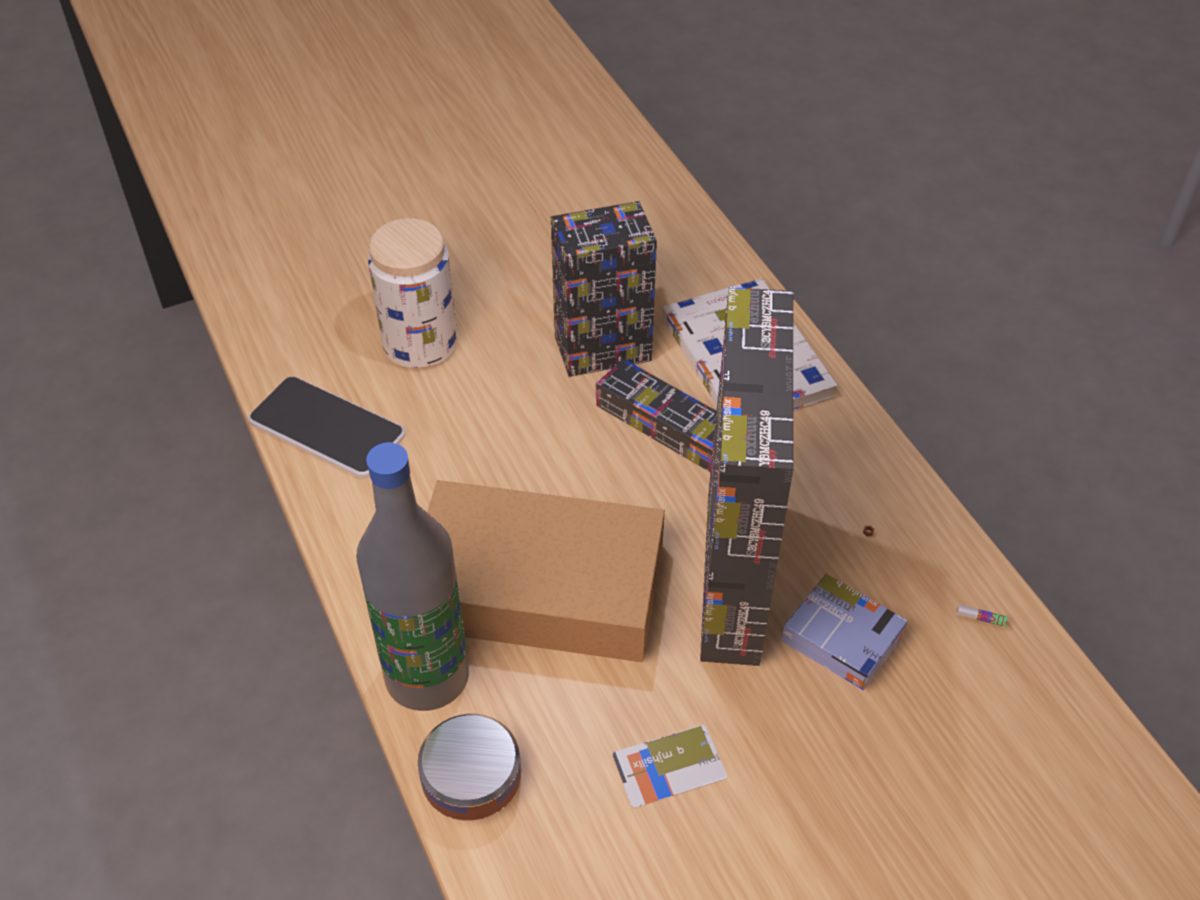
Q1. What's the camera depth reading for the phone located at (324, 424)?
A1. 4.6 feet.

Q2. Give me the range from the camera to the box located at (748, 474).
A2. 3.4 feet.

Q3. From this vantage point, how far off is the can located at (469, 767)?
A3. 3.7 feet.

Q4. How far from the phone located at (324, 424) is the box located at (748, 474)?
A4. 1.8 feet.

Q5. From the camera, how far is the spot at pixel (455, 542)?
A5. 4.1 feet.

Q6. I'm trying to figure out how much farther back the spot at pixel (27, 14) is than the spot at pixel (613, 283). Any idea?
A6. 6.0 feet.

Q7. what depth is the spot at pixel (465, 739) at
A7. 3.8 feet.

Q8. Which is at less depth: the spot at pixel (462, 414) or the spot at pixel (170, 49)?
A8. The spot at pixel (462, 414).

